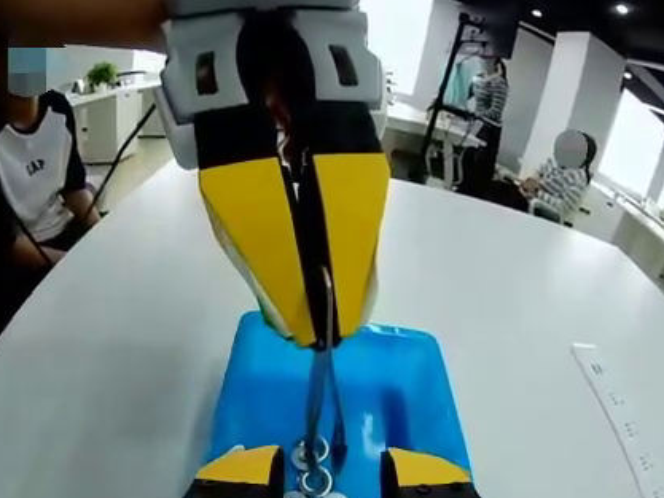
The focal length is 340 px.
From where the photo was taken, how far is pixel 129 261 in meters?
0.30

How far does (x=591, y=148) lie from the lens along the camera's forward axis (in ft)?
5.09

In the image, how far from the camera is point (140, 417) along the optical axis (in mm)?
166

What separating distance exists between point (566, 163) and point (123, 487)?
2.32 m

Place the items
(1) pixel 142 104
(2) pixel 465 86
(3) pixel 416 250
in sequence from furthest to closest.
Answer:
(1) pixel 142 104
(2) pixel 465 86
(3) pixel 416 250

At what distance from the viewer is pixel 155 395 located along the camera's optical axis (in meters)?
0.18

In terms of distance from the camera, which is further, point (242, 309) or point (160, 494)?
point (242, 309)

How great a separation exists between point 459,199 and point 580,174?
5.198 ft

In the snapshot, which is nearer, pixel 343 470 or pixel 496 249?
pixel 343 470

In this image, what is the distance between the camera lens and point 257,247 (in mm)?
78

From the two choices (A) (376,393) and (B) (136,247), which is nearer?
(A) (376,393)

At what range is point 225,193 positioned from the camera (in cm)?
7.9

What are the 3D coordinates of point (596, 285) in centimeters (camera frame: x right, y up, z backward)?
(47.1, -4.5, -46.5)

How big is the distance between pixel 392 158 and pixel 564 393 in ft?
8.81

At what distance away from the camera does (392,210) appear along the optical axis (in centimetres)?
52.1

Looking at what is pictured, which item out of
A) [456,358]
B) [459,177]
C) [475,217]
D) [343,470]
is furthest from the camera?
[459,177]

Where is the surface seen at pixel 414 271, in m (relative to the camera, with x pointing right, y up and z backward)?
(0.094, -0.024, -0.374)

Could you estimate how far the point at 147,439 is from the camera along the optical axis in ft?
0.51

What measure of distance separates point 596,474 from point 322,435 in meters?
0.23

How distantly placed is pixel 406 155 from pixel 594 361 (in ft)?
8.46

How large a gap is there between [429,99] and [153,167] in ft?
10.47

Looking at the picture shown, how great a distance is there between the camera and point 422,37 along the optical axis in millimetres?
3481

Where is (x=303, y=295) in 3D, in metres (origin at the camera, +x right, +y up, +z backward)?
(-0.007, -0.011, -0.078)
